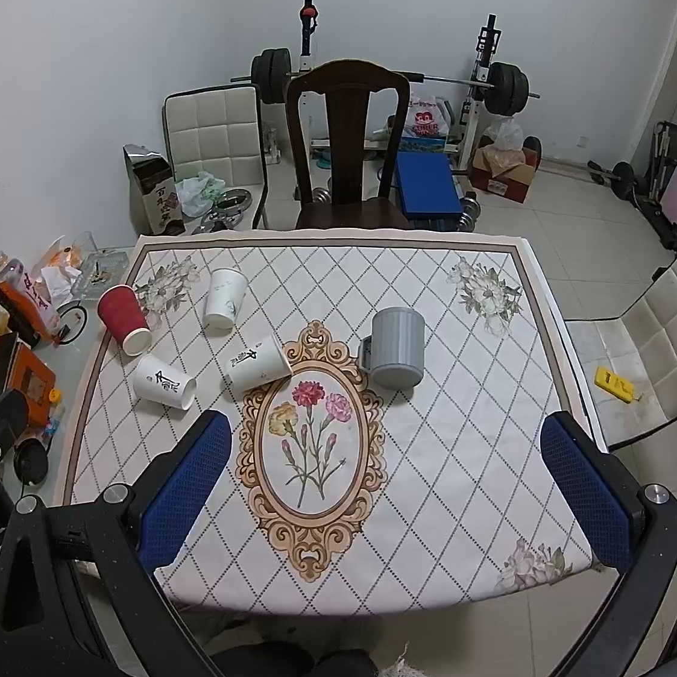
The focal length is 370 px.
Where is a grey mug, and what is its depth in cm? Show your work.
Position in the image: (393, 353)
Opposite edges: (390, 388), (392, 307)
Span in pixels = √((392 - 390)² + (388 - 307)²) = 81 px
Actual span ≈ 11.8 cm
Distance from the camera = focal length · actual span / span in pixels = 370 · 11.8 / 81 = 53.9 cm
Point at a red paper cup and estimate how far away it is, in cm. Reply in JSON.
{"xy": [118, 307], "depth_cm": 51.1}
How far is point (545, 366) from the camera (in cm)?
59.2
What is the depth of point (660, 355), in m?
0.871
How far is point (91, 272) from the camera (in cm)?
62.3
